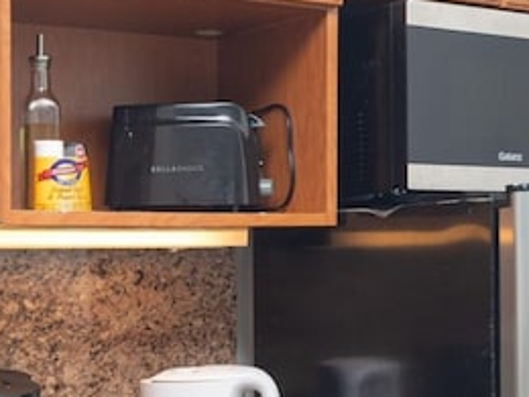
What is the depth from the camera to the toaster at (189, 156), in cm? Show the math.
Edges: (107, 156), (294, 156)
Actual size parallel to the image plane ≈ 27.7 cm
Size in the image = 294 − 107 = 187 px
Focal length ≈ 1180 px
Distance = focal length × actual size ÷ size in the image = 1180 × 27.7 ÷ 187 = 174.8 cm
